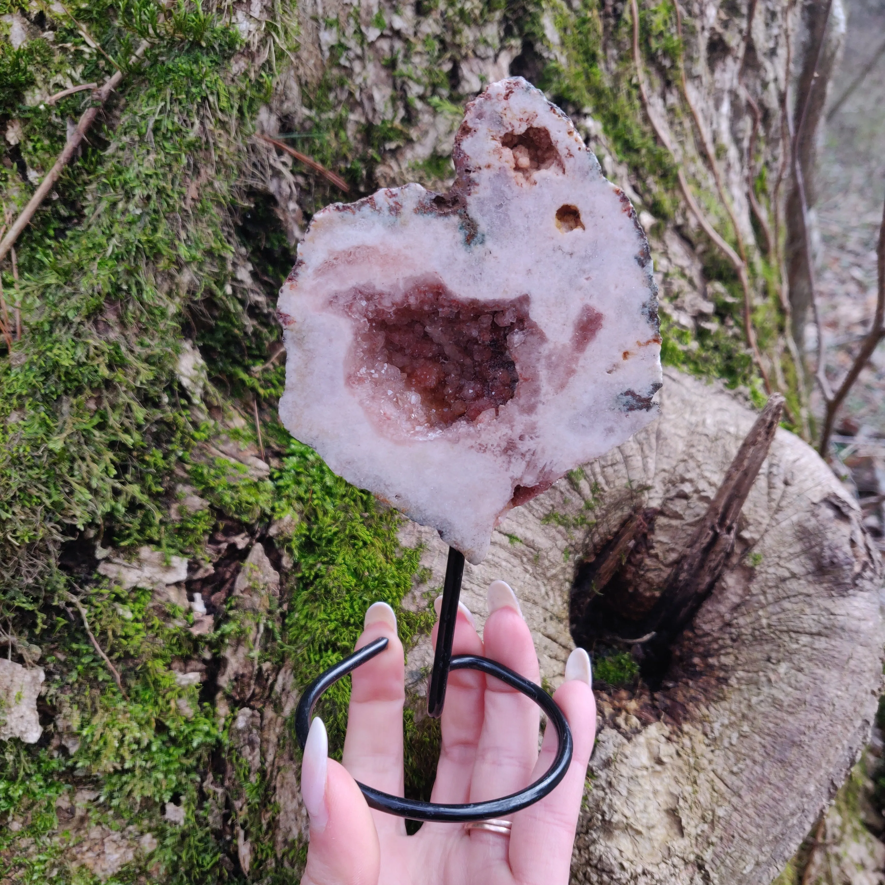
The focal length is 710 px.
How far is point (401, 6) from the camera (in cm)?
28.6
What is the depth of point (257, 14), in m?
0.259
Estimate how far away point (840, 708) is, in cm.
26.7
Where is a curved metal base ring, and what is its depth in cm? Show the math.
Position in the image: (459, 809)
Edge pixels: (300, 703), (563, 772)
Size in pixels = sqrt((563 - 300)**2 + (772 - 703)**2) = 272 px
True size ~ 8.0 cm
Distance = focal length * true size / size in pixels = 710 * 8.0 / 272 = 20.9 cm
